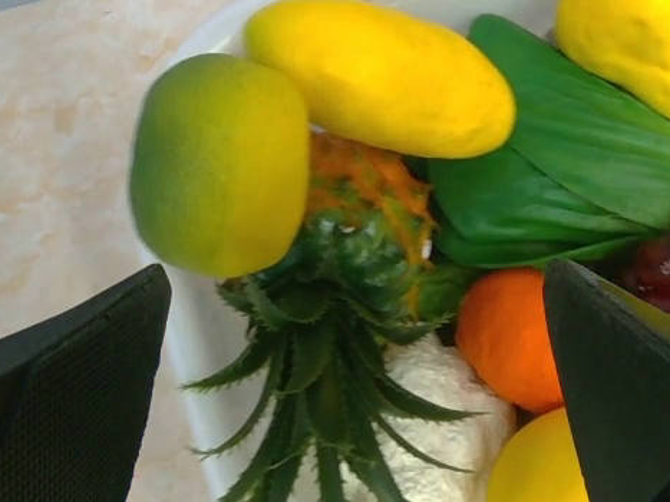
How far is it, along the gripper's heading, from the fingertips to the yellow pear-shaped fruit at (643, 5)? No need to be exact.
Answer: 147 millimetres
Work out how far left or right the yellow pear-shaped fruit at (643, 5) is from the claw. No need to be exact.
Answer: 119 millimetres to the right
